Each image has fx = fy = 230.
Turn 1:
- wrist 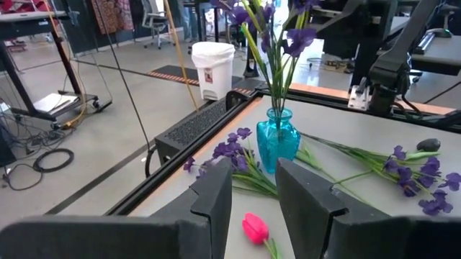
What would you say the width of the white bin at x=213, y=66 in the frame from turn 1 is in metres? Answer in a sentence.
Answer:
Edge to edge, the white bin at x=213, y=66 in the frame from turn 1 spans 0.39 metres.
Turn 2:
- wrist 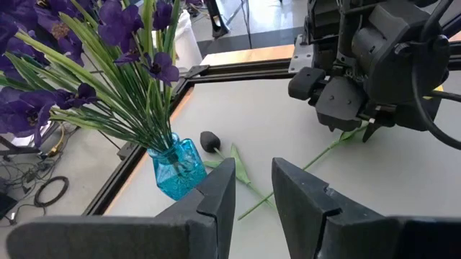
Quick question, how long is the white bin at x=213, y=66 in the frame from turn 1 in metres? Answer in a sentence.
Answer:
In the real world, the longest dimension of the white bin at x=213, y=66 in the frame from turn 1 is about 0.65 metres.
